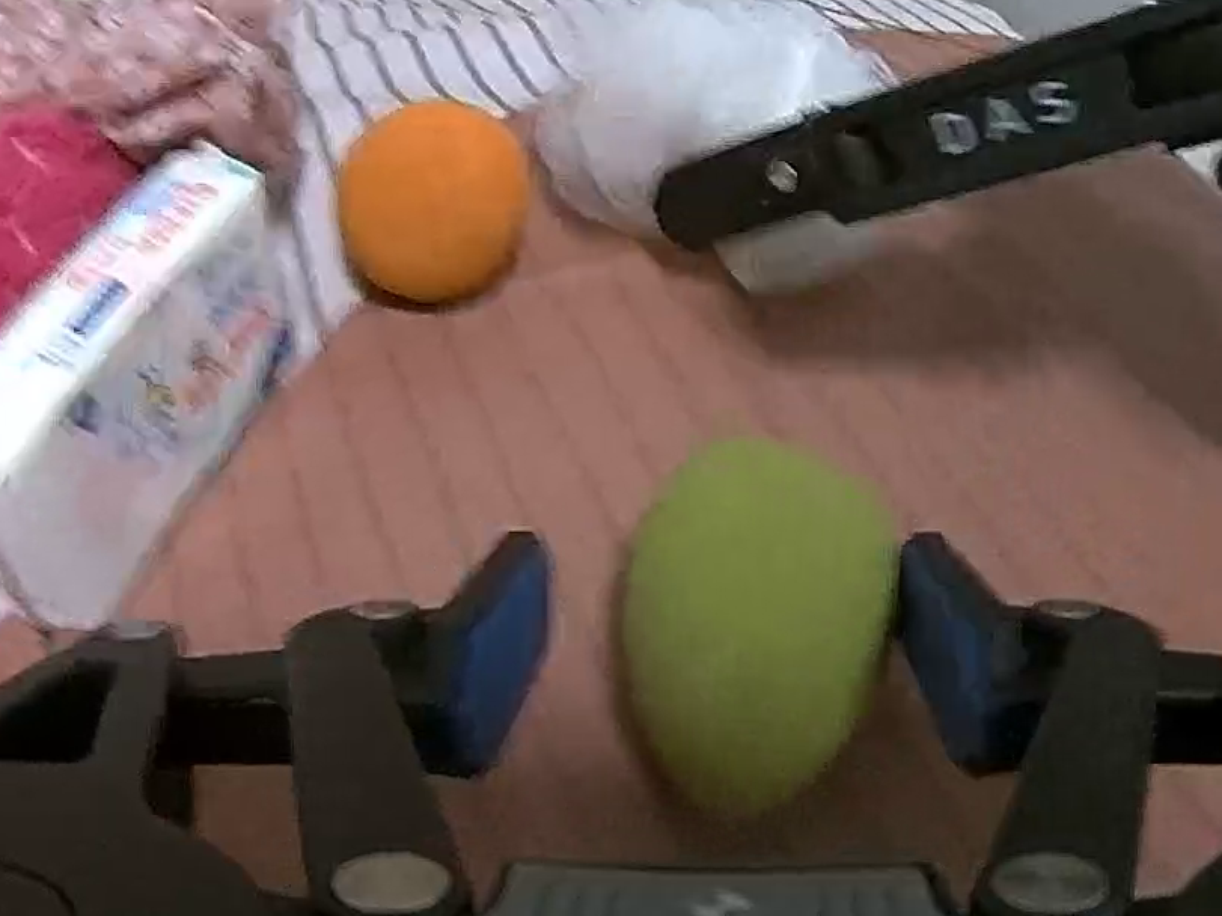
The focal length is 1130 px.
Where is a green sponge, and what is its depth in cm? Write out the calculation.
Location: (755, 619)
Edge pixels: (622, 597), (881, 661)
Size in the image = sqrt((881 - 622)^2 + (661 - 597)^2) = 267 px
True size: about 3.6 cm
Distance from the camera = focal length * true size / size in the image = 1130 * 3.6 / 267 = 15.2 cm
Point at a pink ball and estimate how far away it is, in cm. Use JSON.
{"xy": [26, 184], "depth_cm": 17.2}
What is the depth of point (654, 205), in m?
0.225
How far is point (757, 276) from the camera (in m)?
0.228
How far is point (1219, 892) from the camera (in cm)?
5.6
